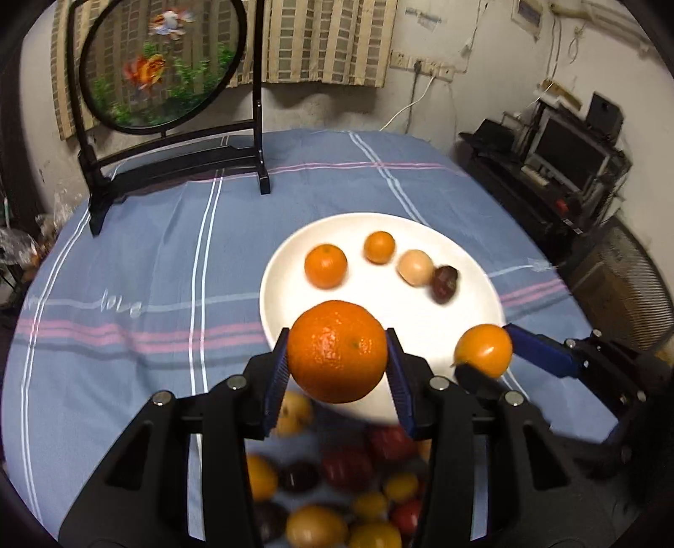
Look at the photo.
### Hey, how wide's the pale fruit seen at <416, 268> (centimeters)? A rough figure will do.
4 centimeters

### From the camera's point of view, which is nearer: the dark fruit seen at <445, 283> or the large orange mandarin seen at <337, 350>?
the large orange mandarin

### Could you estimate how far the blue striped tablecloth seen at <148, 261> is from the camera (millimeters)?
276 millimeters

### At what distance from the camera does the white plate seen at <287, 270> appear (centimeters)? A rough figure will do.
27 centimeters

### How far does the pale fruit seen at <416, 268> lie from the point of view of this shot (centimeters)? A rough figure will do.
28 centimeters

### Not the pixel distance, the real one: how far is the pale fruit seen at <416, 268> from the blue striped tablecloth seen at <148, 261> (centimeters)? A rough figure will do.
34 centimeters

